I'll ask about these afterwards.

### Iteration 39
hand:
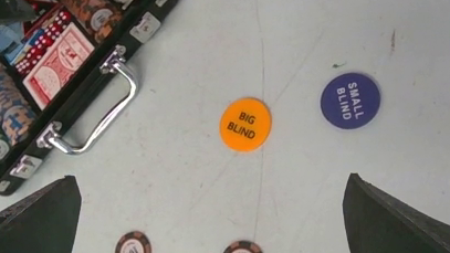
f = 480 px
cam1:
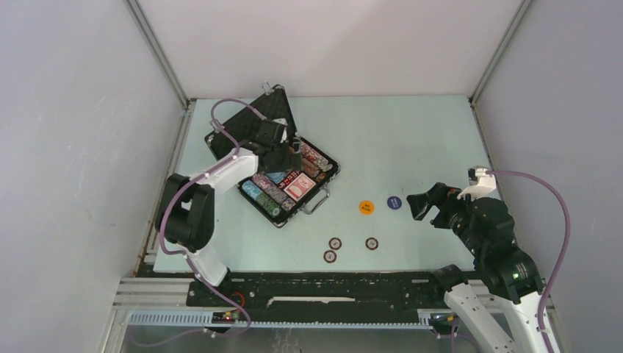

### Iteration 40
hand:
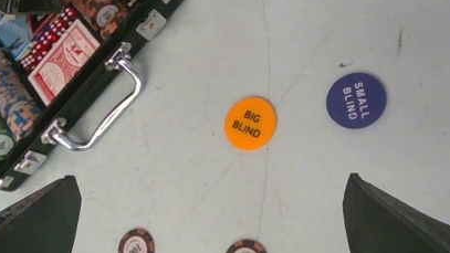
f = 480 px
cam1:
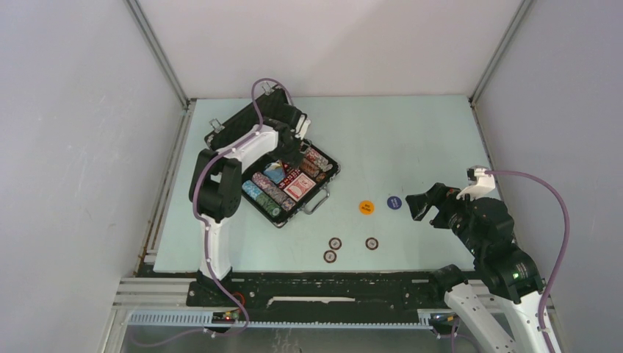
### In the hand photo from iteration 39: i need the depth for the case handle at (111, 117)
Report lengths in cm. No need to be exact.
50 centimetres

